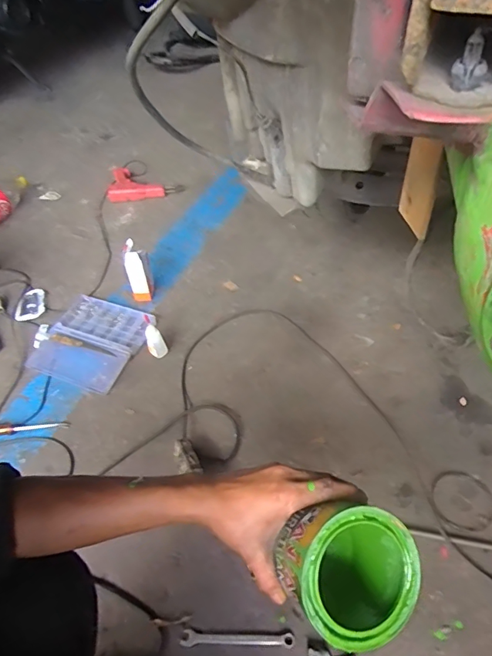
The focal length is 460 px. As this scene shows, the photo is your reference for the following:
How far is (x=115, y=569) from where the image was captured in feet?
2.461

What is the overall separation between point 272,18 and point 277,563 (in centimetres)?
43.7

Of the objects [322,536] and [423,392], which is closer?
[322,536]

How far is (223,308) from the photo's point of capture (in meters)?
1.114

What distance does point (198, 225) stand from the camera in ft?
4.511

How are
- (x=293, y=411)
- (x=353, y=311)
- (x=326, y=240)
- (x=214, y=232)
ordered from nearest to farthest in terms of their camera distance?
(x=293, y=411) → (x=353, y=311) → (x=326, y=240) → (x=214, y=232)

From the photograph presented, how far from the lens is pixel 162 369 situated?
3.335ft

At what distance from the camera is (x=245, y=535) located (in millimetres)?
393

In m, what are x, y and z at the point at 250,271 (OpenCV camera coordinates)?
(0.012, -0.149, 1.225)

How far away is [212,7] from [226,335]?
744mm

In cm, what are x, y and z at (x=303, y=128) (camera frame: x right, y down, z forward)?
(5.0, -17.3, 39.9)

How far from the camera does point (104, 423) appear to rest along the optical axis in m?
0.927

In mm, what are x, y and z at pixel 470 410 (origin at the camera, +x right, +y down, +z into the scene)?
(445, 164, 912)

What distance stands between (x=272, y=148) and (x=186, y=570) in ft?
2.120

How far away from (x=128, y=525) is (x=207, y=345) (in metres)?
0.666

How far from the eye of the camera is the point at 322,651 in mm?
644

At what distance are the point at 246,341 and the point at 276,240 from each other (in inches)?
14.74

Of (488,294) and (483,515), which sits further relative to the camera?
(483,515)

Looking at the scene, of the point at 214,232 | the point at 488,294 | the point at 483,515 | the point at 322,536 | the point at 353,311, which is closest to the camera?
the point at 488,294

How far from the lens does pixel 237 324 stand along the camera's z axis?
108.7 centimetres

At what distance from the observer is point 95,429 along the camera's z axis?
3.026 feet

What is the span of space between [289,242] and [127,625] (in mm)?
947

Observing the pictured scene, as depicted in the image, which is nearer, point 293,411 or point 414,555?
point 414,555
